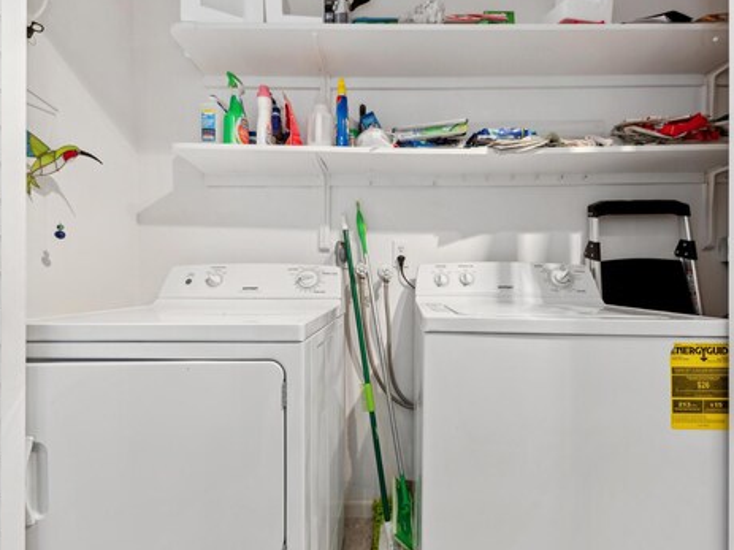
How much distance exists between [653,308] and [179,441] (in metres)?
1.84

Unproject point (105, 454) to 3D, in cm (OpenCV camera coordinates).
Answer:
(-58, 40, 106)

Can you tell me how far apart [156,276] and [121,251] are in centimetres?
18

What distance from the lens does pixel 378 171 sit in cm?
205

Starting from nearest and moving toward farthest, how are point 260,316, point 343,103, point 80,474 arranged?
point 80,474 → point 260,316 → point 343,103

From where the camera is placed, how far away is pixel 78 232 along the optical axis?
1.80 m

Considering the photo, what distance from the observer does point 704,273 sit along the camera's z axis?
6.70 feet

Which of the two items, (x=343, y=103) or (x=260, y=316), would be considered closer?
(x=260, y=316)

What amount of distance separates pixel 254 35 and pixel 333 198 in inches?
27.5

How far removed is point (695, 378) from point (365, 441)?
1362mm

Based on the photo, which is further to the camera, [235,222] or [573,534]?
[235,222]

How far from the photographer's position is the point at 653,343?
3.59ft

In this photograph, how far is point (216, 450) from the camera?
1.05 metres

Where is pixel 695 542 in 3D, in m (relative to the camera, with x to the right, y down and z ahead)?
(0.79, 0.64, 1.09)

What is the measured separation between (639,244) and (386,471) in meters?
1.51

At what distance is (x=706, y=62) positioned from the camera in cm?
190

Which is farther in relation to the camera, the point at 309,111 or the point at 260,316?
the point at 309,111

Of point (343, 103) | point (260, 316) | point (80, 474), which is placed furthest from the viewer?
point (343, 103)

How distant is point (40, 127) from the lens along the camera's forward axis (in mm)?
1631

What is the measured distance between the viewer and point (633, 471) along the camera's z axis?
109cm

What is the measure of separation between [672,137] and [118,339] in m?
1.92

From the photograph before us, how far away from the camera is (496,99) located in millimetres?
2073

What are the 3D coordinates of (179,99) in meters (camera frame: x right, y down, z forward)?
(-0.84, -0.79, 2.14)
